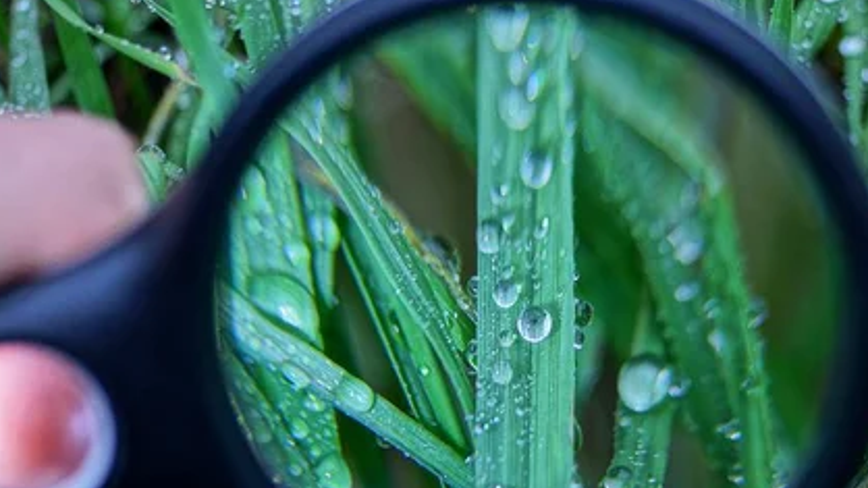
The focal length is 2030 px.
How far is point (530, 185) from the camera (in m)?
0.17
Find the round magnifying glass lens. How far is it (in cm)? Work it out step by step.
Position in the image: (532, 308)
Opposite edges: (233, 233), (825, 376)
Size in the image = √((825 − 233)² + (376 − 233)²) = 609 px
Physical size ≈ 5.3 cm
Depth = focal length × physical size ÷ size in the image = 2030 × 5.3 ÷ 609 = 17.7 cm
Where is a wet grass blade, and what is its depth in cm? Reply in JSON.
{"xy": [28, 44], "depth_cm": 20.1}
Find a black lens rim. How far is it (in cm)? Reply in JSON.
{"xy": [848, 368], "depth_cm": 14.5}
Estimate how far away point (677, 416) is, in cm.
18.1
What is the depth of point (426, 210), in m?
0.19
